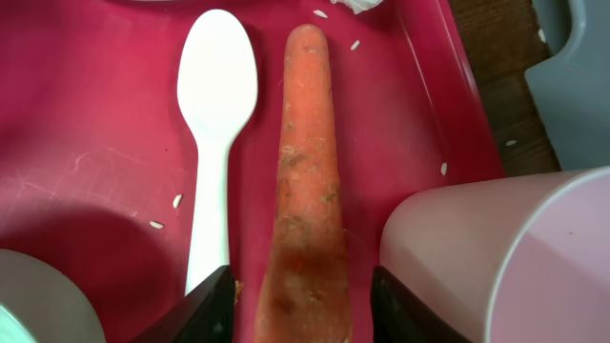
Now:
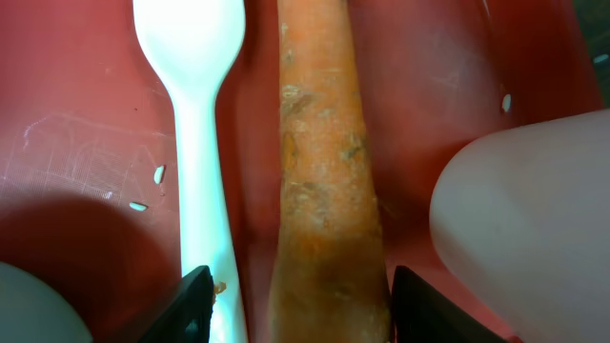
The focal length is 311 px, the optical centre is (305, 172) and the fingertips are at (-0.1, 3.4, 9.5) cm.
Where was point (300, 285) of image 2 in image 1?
[285, 292]
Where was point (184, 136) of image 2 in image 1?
[203, 174]
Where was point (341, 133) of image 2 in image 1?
[323, 183]
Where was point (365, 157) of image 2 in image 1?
[338, 201]
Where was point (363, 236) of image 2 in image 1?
[334, 259]
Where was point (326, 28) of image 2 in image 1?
[317, 110]
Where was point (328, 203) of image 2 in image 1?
[310, 232]
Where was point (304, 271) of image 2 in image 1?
[288, 282]
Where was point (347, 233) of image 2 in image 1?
[322, 256]
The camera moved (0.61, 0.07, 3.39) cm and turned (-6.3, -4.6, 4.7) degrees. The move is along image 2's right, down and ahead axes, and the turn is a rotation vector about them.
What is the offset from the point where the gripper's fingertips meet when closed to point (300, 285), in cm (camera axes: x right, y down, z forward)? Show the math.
Same point in image 1: (285, 292)
Lens distortion: small
Without the rotation = (285, 292) rotated by (6.3, 4.6, -4.7) degrees = (318, 254)
Parallax in y = 254 − 285 = -31 px
Pixels from centre = 254 − 172 = 82 px
Depth = (focal length × move down − pixels from centre × move ahead) / parallax = (311 × 0.07 − 82 × 3.39) / (-31) = (21.77 − 277.98) / (-31) = -256.21 / (-31) = 8.3 cm
Right of the camera = (x − centre x) × depth / focal length = (300 − 305) × 8.3 / 311 = -0.1 cm
Down from the camera = (y − centre y) × depth / focal length = (285 − 172) × 8.3 / 311 = 3.0 cm
From the fingertips = (right, down, depth) − fingertips = (-0.1, 3.0, 8.3) − (-0.1, 3.4, 9.5) = (0.0, -0.4, -1.2) cm
If I closed now, would that point be between the fingertips? yes
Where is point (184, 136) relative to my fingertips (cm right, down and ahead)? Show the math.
Same point in image 1: (203, 174)
Lens distortion: small
Without the rotation = (203, 174) rotated by (6.3, 4.6, -4.7) degrees = (229, 147)
Parallax in x = 229 − 184 = 45 px
Pixels from centre = 229 − 305 = -76 px
Depth = (focal length × move right − pixels from centre × move ahead) / parallax = (311 × 0.61 − (-76) × 3.39) / 45 = (189.71 − (-257.64)) / 45 = 447.35 / 45 = 9.9 cm
Right of the camera = (x − centre x) × depth / focal length = (184 − 305) × 9.9 / 311 = -3.9 cm
Down from the camera = (y − centre y) × depth / focal length = (136 − 172) × 9.9 / 311 = -1.1 cm
From the fingertips = (right, down, depth) − fingertips = (-3.9, -1.1, 9.9) − (-0.1, 3.4, 9.5) = (-3.8, -4.5, 0.4) cm
If I closed now, would that point be between the fingertips? no
